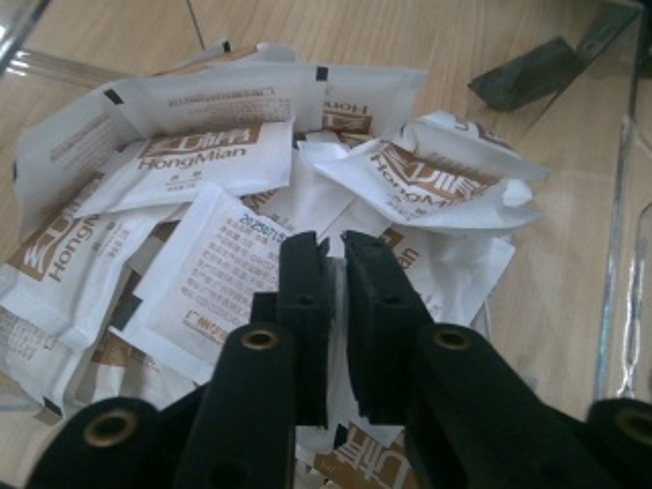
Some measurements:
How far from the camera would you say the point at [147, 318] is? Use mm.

It's roughly 109 mm from the lens.

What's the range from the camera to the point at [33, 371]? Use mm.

Close to 127 mm.

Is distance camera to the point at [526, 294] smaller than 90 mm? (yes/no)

No

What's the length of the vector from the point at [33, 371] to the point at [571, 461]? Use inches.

Just about 5.5 in.

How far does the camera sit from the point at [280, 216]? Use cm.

About 13.3 cm from the camera.

